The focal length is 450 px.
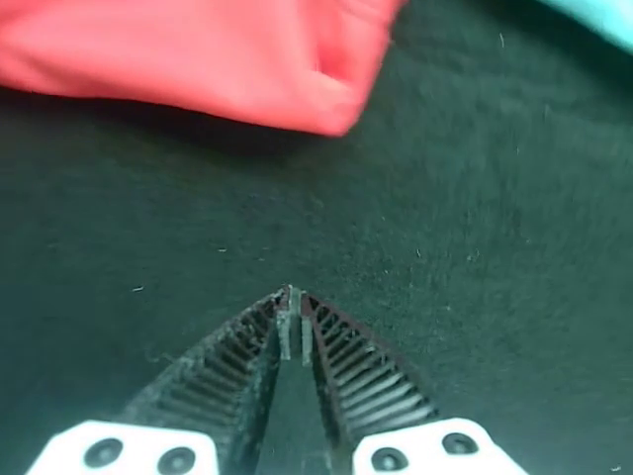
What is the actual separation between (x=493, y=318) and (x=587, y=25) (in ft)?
0.446

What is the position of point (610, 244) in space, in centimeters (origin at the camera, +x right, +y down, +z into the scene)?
(14.0, 0.6, 21.1)

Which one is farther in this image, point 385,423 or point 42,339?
point 42,339

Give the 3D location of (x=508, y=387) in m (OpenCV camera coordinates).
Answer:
(0.095, 0.076, 0.219)

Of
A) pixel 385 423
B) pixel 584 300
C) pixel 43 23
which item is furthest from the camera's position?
pixel 584 300

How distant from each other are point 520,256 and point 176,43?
0.173m

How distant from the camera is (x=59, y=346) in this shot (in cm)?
19.9

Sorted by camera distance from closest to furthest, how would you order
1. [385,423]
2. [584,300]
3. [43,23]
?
[385,423], [43,23], [584,300]

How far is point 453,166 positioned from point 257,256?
95 millimetres

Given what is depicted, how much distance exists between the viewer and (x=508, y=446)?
0.224 meters

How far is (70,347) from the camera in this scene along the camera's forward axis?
7.87 inches

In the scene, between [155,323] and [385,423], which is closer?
[385,423]

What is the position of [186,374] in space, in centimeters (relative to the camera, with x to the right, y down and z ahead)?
(-2.6, 2.9, 9.3)

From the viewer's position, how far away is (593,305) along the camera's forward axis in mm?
215

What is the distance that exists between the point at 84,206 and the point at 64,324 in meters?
0.053

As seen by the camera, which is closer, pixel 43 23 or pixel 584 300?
pixel 43 23

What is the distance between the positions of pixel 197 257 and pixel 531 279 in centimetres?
15.3

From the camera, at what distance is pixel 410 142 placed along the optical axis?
196mm

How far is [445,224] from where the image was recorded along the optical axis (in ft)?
0.667

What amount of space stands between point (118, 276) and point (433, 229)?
0.141 metres

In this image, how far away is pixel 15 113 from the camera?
183 millimetres

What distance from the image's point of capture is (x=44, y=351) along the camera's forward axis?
199 mm

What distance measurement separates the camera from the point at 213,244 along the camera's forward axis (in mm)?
197
